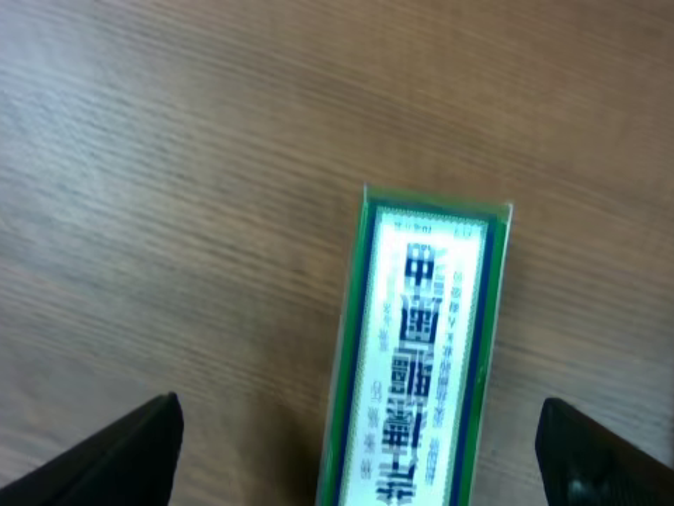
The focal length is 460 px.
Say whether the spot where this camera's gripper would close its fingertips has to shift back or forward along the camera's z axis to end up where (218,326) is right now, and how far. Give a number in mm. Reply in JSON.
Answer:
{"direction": "forward", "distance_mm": 30}

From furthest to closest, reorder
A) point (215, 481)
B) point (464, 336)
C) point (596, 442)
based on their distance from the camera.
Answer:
1. point (215, 481)
2. point (464, 336)
3. point (596, 442)

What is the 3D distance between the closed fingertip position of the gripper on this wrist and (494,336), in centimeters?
5.1

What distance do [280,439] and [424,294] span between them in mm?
60

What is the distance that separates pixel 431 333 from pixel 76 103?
0.375ft

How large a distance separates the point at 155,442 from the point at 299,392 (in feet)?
0.152

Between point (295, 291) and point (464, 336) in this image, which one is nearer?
point (464, 336)

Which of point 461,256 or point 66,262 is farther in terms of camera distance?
point 66,262

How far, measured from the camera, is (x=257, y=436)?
123 millimetres

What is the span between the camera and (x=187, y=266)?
12.6 cm

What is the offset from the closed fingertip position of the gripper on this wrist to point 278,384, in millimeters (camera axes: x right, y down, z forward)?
(-20, 1, 29)

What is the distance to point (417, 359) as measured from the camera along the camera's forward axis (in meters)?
0.094

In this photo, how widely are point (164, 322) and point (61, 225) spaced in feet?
0.127

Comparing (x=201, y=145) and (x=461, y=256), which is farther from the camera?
(x=201, y=145)

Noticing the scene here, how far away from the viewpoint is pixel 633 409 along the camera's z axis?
124 millimetres

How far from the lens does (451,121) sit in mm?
129

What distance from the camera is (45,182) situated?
12.8 cm

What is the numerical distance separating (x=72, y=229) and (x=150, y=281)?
0.084 feet

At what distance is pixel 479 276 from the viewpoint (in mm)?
95

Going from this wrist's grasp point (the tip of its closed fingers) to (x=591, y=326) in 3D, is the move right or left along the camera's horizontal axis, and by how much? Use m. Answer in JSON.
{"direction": "right", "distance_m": 0.068}

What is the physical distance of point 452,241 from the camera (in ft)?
0.311

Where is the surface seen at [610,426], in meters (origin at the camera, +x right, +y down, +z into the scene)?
(0.077, 0.049, 0.124)

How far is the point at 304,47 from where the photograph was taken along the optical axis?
5.14 inches

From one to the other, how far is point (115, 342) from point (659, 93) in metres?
0.172

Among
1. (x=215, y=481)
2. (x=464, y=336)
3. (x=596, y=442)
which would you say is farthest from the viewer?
(x=215, y=481)

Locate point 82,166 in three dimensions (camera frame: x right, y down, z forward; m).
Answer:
(-0.070, -0.024, 0.128)

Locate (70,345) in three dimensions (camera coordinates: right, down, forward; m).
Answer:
(-0.071, 0.025, 0.125)
